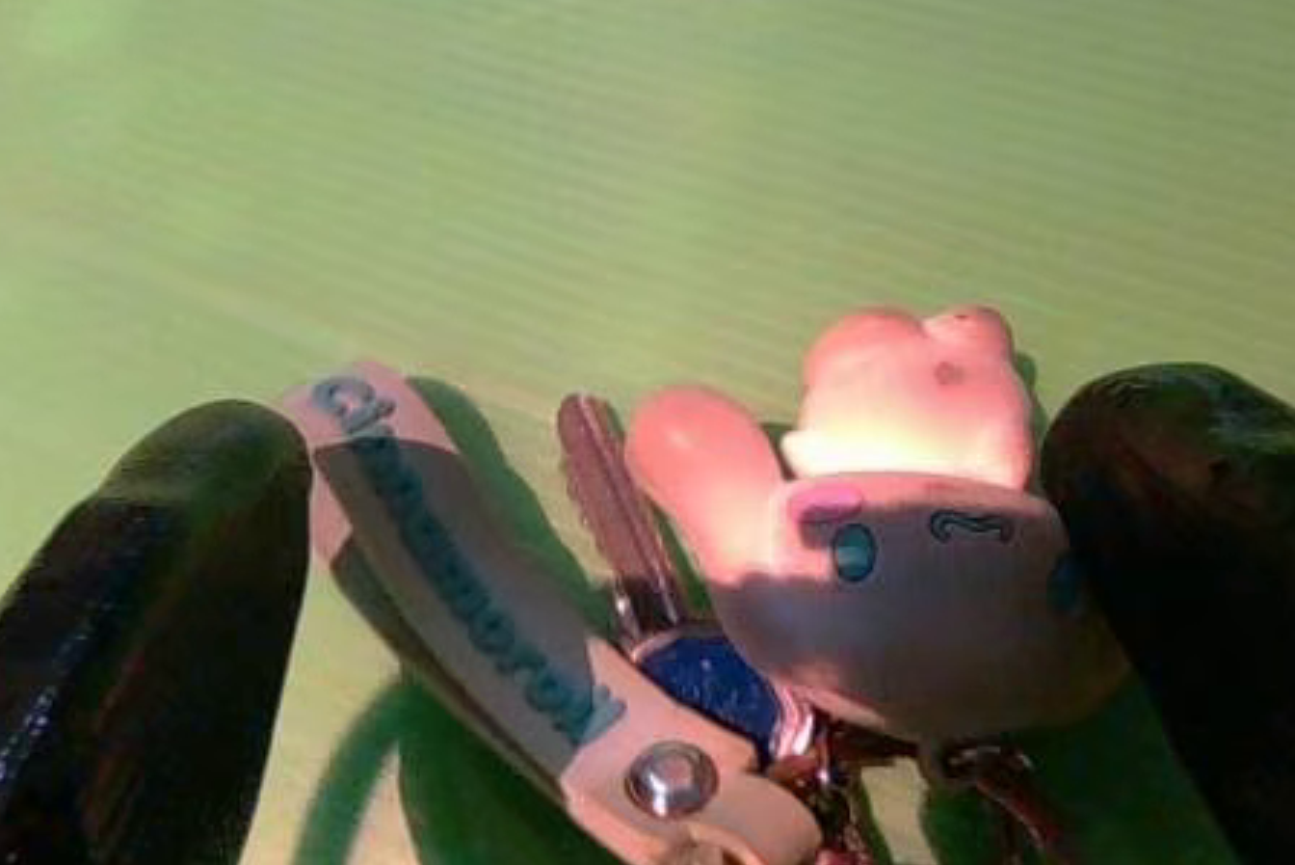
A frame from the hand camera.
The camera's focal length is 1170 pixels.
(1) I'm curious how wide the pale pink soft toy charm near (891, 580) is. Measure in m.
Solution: 0.028 metres
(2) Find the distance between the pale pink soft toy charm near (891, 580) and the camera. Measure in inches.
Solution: 3.7 inches
